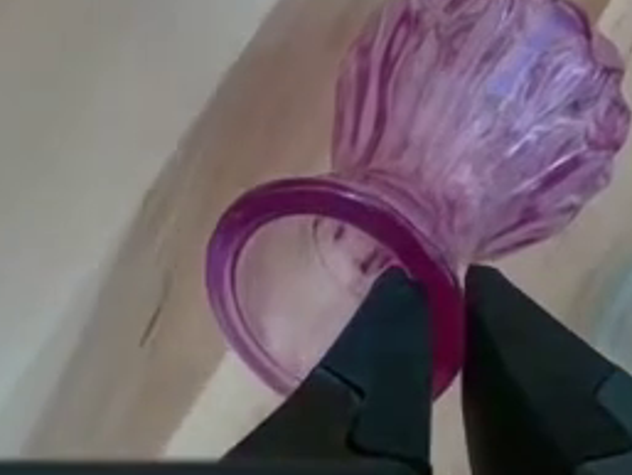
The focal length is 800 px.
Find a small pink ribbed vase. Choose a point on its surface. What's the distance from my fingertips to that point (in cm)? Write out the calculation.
Where the fingertips would meet: pixel (452, 305), depth ~ 11.0 cm
Small pink ribbed vase: pixel (485, 121), depth ~ 13.4 cm
Ahead = object depth - fingertip depth = 13.4 - 11.0 = 2.4 cm
Right of the fingertips ~ 0.8 cm
Down from the fingertips ~ -2.6 cm
Total distance = sqrt(ahead**2 + right**2 + down**2) = sqrt(2.4**2 + 0.8**2 + (-2.6)**2) = 3.6 cm
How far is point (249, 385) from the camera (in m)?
0.225
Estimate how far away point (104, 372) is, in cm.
20.9
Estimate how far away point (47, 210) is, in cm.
19.9
